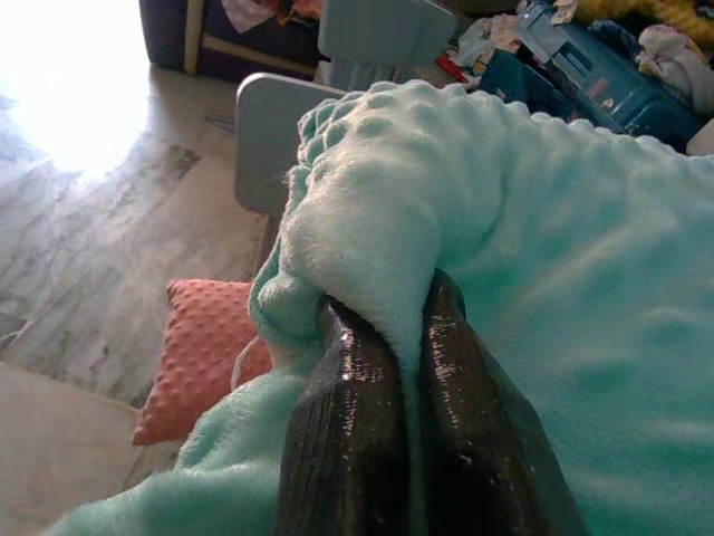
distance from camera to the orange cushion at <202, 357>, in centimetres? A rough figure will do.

roughly 59 centimetres

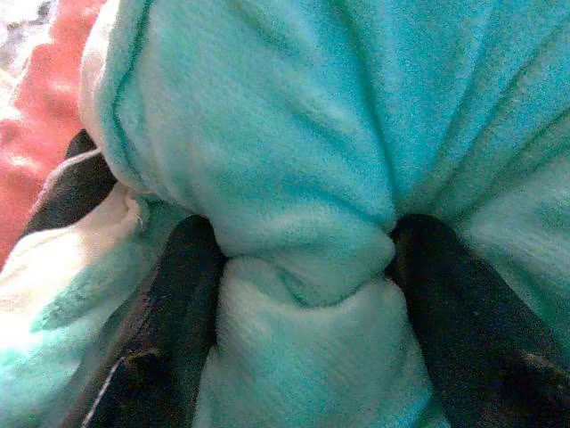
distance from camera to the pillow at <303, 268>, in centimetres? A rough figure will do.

roughly 7 centimetres

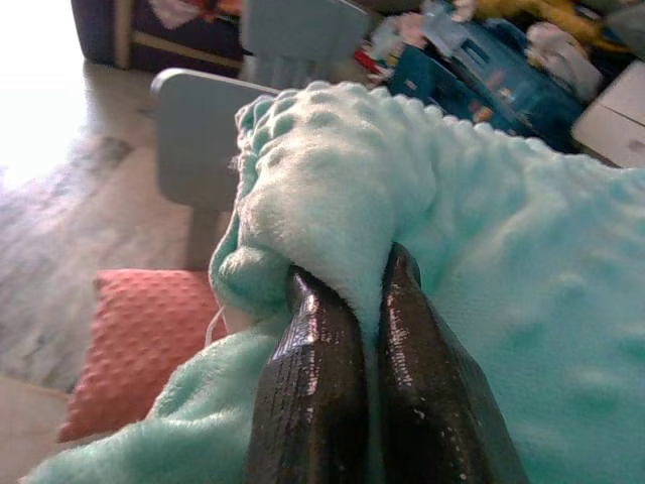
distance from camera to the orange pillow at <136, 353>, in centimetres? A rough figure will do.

roughly 54 centimetres

